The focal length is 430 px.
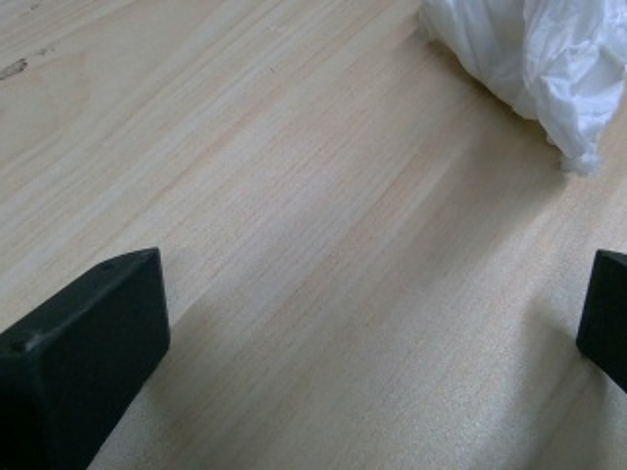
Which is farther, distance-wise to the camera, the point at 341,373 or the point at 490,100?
the point at 490,100

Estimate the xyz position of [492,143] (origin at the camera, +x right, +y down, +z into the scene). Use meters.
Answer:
(0.052, -0.027, 0.121)

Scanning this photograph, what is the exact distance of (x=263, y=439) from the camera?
89 mm

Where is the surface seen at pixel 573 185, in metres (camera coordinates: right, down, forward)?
(0.072, -0.014, 0.114)

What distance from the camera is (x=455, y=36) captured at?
118mm

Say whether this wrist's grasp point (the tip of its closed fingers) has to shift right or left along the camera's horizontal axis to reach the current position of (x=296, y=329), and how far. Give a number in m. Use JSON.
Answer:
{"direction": "left", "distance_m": 0.020}

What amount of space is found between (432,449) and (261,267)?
5.6 centimetres

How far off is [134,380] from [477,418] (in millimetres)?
69

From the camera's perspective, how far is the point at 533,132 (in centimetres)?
12.3

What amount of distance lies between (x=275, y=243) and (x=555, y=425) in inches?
2.98

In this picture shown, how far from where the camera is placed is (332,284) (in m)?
0.10

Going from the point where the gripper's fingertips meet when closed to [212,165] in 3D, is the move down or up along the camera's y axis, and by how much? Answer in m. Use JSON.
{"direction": "up", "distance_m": 0.026}

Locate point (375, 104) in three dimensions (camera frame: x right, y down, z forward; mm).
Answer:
(19, -40, 129)

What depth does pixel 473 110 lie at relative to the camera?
0.415 feet

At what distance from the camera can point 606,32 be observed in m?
0.09

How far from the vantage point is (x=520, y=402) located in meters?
0.09

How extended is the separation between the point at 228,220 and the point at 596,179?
0.337ft

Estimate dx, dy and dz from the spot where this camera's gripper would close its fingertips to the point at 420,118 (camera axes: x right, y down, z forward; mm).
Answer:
(16, -42, 14)

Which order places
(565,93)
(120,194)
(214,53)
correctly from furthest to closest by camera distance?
(214,53) > (120,194) > (565,93)

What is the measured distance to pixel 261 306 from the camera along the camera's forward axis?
102 mm

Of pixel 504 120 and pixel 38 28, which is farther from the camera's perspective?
pixel 38 28

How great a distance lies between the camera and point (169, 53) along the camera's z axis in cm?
14.1

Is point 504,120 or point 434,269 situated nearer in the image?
point 434,269

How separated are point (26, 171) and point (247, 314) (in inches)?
3.03

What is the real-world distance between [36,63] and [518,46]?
147 mm

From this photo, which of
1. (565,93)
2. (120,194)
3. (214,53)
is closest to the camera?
(565,93)

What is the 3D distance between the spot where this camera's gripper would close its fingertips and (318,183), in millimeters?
26
